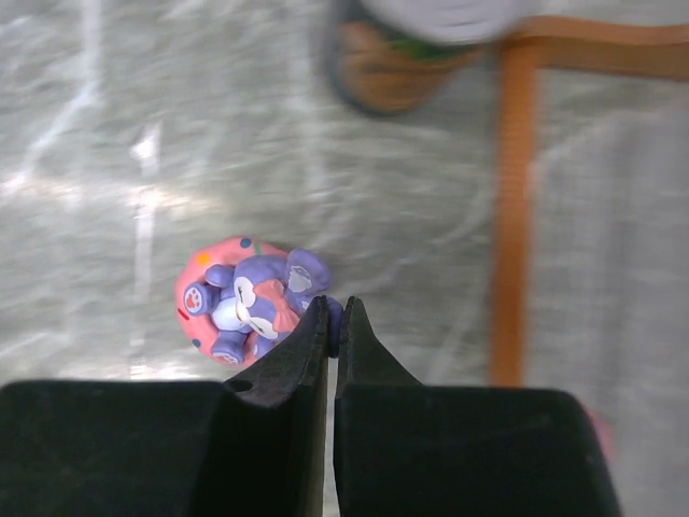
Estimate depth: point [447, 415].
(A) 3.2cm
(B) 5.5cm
(A) 3.2cm
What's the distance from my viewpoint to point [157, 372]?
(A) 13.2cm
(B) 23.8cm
(B) 23.8cm
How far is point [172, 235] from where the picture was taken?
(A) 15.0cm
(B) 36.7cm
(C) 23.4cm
(C) 23.4cm
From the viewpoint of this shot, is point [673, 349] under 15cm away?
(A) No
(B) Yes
(A) No
